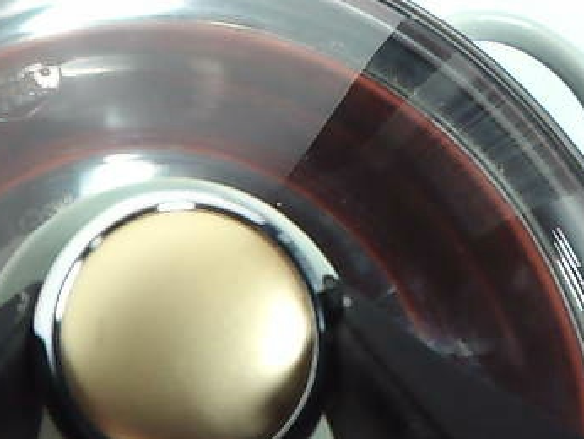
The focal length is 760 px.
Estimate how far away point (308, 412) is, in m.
0.111
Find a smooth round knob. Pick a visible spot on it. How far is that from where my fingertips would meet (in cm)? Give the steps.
Where the fingertips would meet: at (182, 304), depth ≈ 13.3 cm
Smooth round knob: at (188, 330), depth ≈ 11.2 cm
Ahead = object depth - fingertip depth = 11.2 - 13.3 = -2.1 cm
Right of the fingertips ≈ 0.1 cm
Down from the fingertips ≈ -0.1 cm
Total distance = √(ahead² + right² + down²) = √((-2.1)² + 0.1² + (-0.1)²) = 2.1 cm
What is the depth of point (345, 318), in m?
0.115
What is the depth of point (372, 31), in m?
0.197
